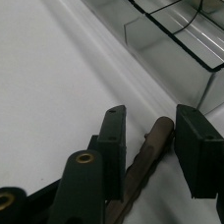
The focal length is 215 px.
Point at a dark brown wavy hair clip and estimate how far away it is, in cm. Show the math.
Location: (147, 160)
Edge pixels: (129, 167), (149, 178)
Size in the image = √((149 - 129)² + (178 - 167)²) = 23 px
True size ≈ 1.0 cm
Distance from the camera = focal length × true size / size in the image = 215 × 1.0 / 23 = 9.3 cm
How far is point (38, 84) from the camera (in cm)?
13.2
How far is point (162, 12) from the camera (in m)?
0.13
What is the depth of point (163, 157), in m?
0.10
